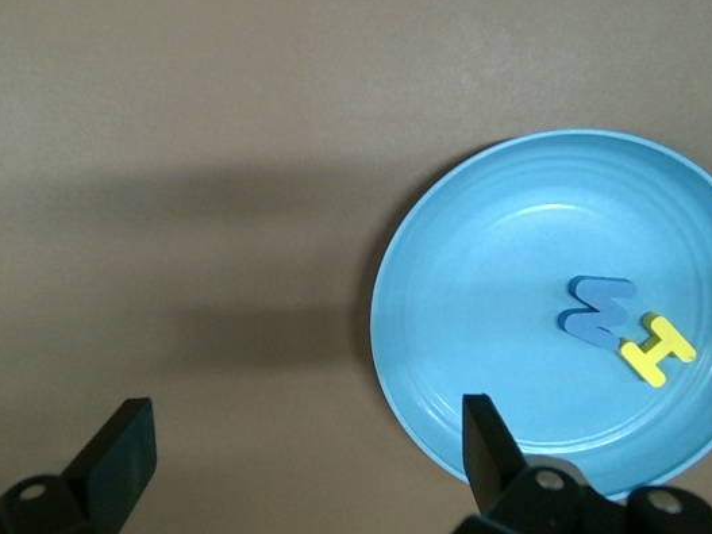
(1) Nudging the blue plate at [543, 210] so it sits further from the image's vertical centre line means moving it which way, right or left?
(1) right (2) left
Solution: (1) right
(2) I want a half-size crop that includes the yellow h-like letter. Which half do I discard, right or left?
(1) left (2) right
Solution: (1) left
